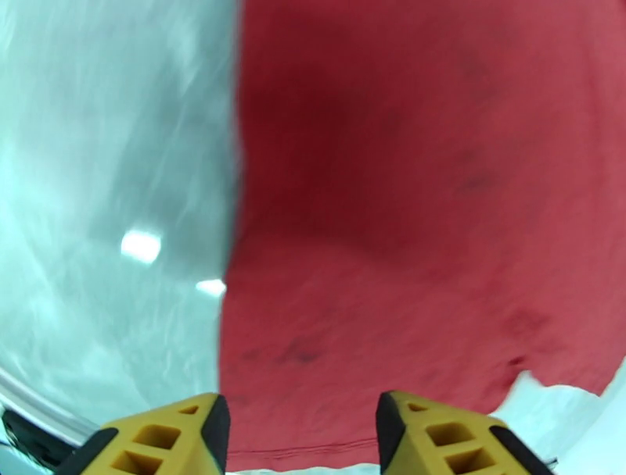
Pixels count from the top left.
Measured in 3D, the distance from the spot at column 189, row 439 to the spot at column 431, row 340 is 13.0 centimetres.
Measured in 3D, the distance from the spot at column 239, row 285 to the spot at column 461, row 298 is 10.6 centimetres.
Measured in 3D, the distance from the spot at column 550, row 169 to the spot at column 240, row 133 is 15.0 centimetres.
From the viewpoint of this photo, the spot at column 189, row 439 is 6.2 centimetres away.
